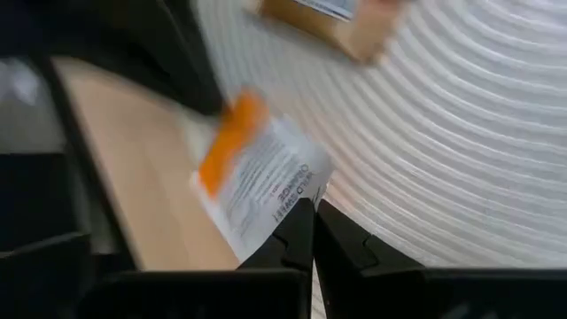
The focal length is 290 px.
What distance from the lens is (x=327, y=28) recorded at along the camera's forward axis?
115 mm

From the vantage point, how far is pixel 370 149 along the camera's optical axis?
0.112m

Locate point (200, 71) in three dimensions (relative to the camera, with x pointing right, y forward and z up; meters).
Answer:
(-0.040, 0.132, 0.041)

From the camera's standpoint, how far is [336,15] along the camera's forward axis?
0.371ft

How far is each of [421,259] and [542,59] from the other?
0.076 m

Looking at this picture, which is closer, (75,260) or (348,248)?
(348,248)

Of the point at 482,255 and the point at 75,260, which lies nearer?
the point at 482,255

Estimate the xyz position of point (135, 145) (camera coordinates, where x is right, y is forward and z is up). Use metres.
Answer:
(-0.098, 0.184, 0.010)

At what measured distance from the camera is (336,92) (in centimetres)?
11.7

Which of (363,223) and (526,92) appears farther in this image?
(363,223)

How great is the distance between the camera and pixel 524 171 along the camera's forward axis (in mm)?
90

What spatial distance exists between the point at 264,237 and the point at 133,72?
0.322ft

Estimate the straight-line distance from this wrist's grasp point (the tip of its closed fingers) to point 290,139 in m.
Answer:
0.043

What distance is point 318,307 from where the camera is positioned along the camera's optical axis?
0.128 metres

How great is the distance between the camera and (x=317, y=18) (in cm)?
11.7

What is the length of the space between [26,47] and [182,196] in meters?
0.100

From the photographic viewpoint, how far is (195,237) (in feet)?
0.573

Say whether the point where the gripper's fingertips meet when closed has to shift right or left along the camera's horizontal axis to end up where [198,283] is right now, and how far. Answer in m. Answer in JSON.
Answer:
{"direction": "left", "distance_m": 0.021}

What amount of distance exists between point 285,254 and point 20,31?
4.95 inches

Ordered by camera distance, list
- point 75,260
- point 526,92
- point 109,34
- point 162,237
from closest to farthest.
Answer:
point 526,92
point 109,34
point 162,237
point 75,260

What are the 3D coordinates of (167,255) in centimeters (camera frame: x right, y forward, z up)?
(-7.5, 17.8, -5.9)

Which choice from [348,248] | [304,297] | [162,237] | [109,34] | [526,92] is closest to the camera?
[304,297]

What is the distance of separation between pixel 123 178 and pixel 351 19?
17.3cm

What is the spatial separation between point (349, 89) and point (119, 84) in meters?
0.156

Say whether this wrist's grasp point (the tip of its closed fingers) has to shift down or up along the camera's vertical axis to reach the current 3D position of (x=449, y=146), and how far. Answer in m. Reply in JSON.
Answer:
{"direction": "up", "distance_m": 0.024}

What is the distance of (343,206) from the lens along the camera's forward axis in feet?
0.396

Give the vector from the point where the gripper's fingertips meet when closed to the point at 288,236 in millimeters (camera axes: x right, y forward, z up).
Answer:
(-10, -37, 0)
